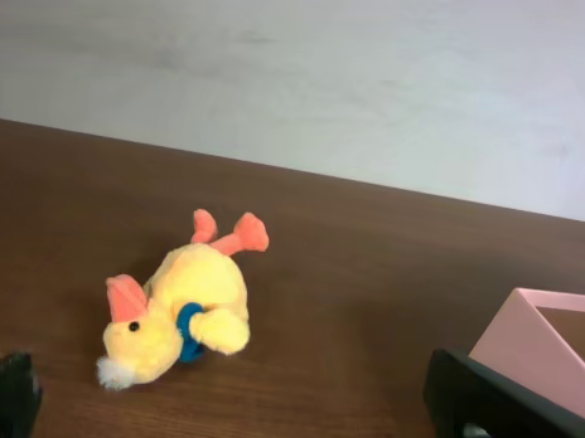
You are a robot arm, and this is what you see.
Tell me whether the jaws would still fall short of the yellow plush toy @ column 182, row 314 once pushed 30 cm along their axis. No
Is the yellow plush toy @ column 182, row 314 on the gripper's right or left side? left
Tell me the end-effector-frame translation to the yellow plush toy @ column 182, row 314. Left: 3.5 cm / down: 9.6 cm / forward: 14.4 cm
